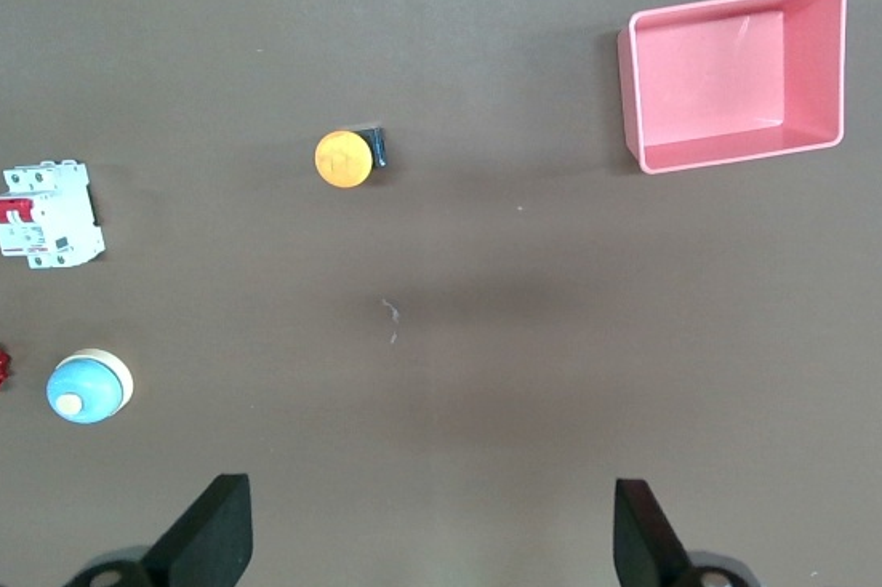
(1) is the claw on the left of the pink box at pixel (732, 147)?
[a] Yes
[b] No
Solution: a
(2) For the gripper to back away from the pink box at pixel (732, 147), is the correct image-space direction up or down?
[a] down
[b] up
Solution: a
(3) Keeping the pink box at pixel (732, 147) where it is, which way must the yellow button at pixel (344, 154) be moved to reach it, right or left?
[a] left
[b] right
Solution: b
